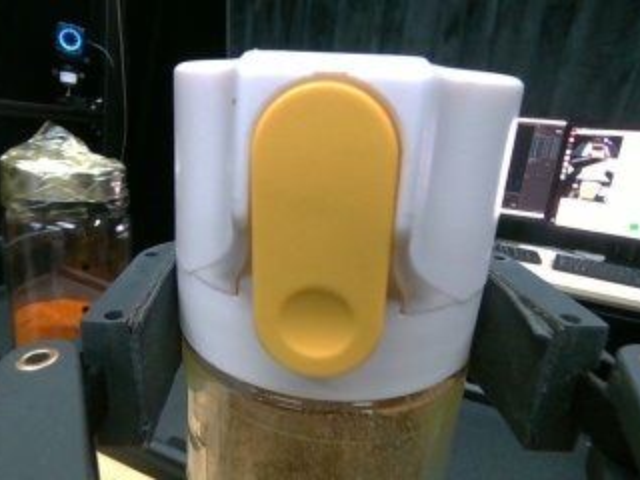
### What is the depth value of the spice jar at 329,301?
Around 2.5 inches

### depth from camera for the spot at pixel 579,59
Around 60.1 inches

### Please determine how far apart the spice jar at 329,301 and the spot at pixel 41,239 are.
Around 6.3 inches

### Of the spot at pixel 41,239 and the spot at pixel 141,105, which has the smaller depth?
The spot at pixel 41,239

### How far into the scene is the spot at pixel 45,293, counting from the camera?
Around 7.0 inches

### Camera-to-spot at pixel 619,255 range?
Around 55.6 inches

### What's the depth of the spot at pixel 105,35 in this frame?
Around 47.6 inches

